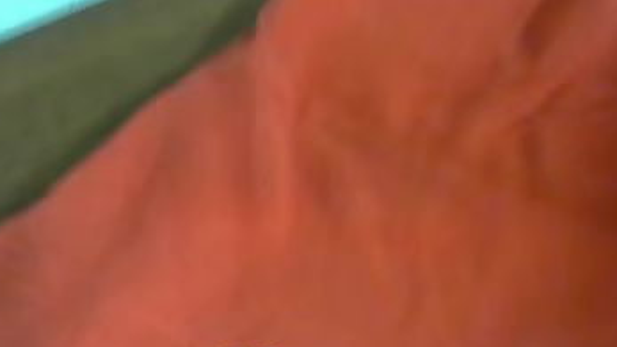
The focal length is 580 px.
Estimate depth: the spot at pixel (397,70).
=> 0.222 m
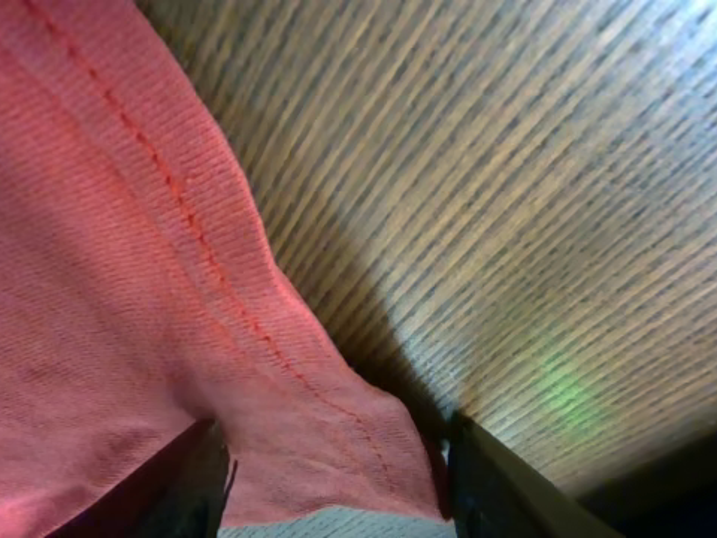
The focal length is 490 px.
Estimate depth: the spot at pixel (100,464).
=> 0.101 m
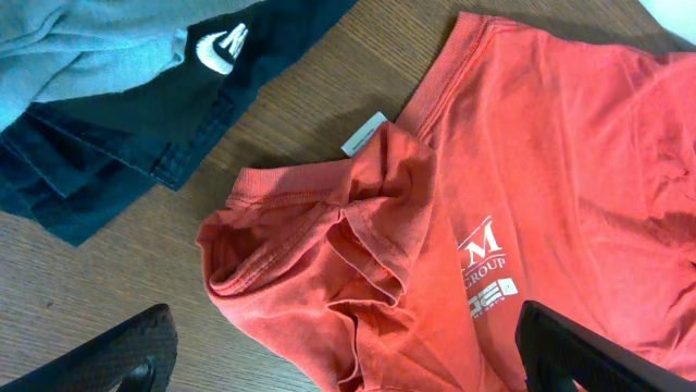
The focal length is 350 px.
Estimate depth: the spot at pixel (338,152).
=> 0.214 m
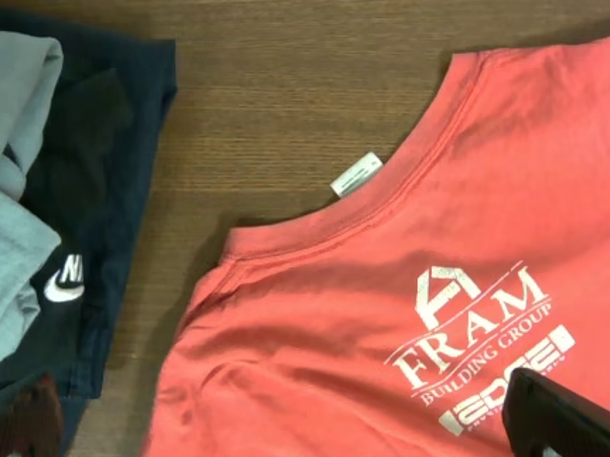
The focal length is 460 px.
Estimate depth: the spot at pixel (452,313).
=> 0.282 m
